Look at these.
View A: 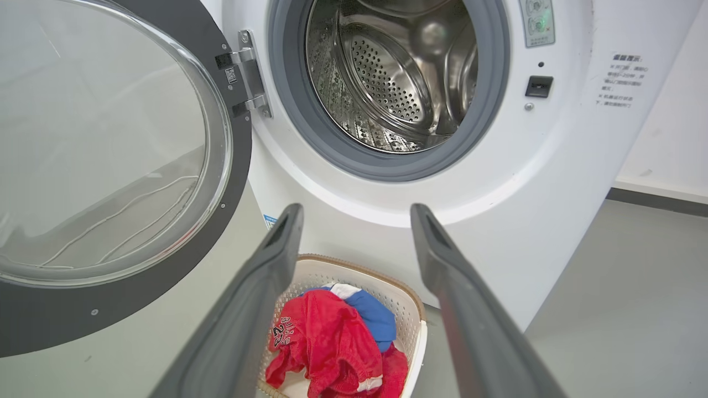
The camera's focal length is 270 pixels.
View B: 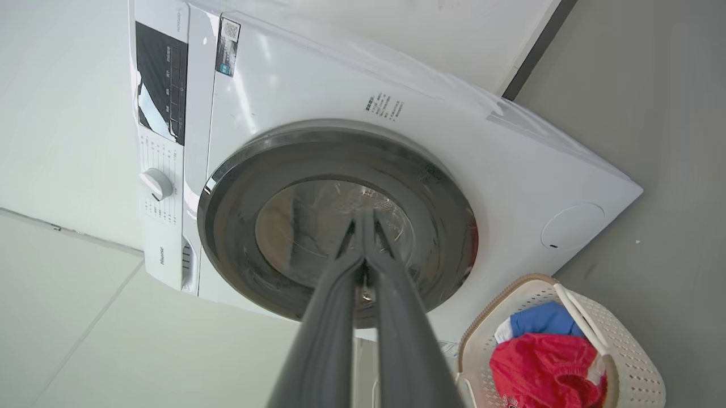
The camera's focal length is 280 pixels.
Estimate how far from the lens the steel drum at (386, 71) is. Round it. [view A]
73 cm.
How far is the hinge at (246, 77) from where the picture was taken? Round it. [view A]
45 cm.
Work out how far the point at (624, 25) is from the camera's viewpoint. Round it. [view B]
61 cm.
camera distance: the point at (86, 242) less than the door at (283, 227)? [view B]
No.
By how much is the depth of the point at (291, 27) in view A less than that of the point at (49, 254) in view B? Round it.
79 cm.
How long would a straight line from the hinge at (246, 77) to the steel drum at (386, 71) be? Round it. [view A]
41 cm.
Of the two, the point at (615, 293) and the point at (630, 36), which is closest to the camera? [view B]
The point at (615, 293).
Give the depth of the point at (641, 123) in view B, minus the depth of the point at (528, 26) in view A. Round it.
26 cm.
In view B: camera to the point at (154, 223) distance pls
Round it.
54 cm.
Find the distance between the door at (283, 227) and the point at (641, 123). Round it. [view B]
72 cm.
